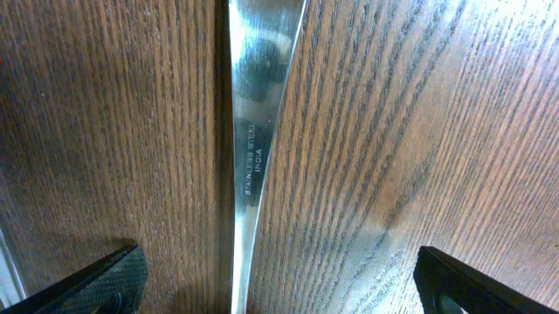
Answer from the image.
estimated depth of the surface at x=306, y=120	3.3 inches
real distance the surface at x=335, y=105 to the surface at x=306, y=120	0.4 inches
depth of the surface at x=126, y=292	3.3 inches
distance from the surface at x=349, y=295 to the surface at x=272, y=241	1.7 inches
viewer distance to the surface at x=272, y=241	4.0 inches
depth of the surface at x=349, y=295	4.5 inches
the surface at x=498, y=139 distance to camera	3.6 inches
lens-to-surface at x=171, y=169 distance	3.5 inches
